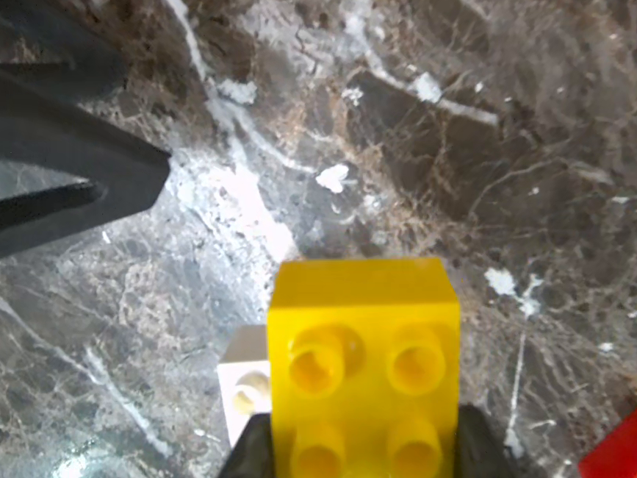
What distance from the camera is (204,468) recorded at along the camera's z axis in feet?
0.659

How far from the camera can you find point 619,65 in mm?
134

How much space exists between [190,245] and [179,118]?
0.040m

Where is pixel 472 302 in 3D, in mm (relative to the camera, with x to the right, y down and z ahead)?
(52, 19, 165)

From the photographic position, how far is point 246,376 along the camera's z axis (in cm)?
13.9

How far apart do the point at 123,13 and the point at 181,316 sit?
95mm

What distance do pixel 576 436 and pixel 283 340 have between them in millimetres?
139

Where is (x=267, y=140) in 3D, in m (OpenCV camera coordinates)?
(-0.016, -0.030, 0.158)

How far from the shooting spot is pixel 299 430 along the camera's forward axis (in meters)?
0.088

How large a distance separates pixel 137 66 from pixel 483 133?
111mm

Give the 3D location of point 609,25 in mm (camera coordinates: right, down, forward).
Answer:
(86, -58, 131)

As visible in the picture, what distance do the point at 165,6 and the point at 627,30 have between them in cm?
13.9

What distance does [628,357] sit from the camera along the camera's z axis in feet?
0.534

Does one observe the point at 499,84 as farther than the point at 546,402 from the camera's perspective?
No

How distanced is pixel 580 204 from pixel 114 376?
0.558 feet

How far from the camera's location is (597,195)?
14.7 centimetres

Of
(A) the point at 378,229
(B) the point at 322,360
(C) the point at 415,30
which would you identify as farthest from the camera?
(A) the point at 378,229

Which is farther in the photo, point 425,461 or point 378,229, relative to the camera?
point 378,229

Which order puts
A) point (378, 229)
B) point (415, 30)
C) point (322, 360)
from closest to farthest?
point (322, 360) < point (415, 30) < point (378, 229)

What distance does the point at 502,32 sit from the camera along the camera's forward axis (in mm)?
136

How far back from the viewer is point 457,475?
8.7 cm

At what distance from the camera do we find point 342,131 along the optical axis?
0.502 feet

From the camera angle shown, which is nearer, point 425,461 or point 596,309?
point 425,461
